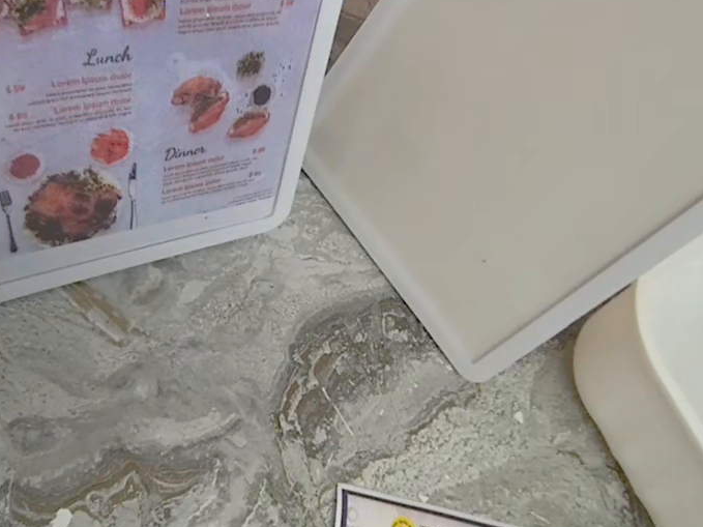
Distance of point <320, 516> from camera < 0.8 m? Return a boolean. Answer: true
Looking at this photo, what's the depth of point <428, 60>, in metres? Digits only. Answer: 0.330
Quick one: depth of point <345, 124>, in metres? Digits only. Answer: 0.365
Point <428, 60> and point <320, 516>: distance, in metres? Digits only. Answer: 0.201
I need the actual distance from point <634, 435> to point <345, 124>, not the on-screen one. Report lengths in metres. Digits only. Answer: 0.207
Between point <111, 208> and point <448, 305>, how far is it, in metres? Digits only. Answer: 0.174
depth check: point <634, 435> beyond point <111, 208>? Return a boolean. Answer: true
Is point <163, 253> less than 0.1 m away from where the picture was taken? Return a boolean. Answer: false
